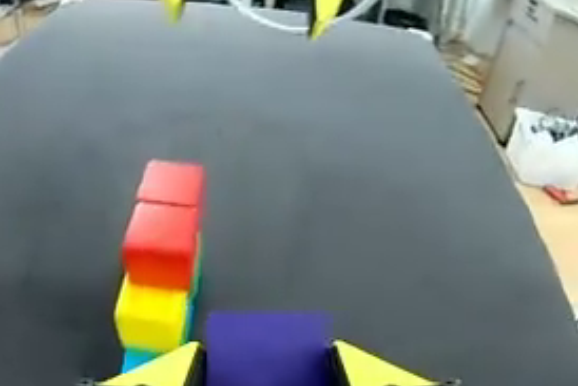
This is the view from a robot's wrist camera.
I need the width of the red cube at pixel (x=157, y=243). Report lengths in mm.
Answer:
32 mm
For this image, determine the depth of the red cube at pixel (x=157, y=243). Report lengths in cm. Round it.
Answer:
19 cm
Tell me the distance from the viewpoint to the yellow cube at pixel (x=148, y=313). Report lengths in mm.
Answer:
198 mm
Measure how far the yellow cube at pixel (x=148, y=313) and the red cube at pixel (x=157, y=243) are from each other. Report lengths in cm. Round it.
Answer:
4 cm
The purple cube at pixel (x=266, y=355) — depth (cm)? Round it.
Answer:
10 cm
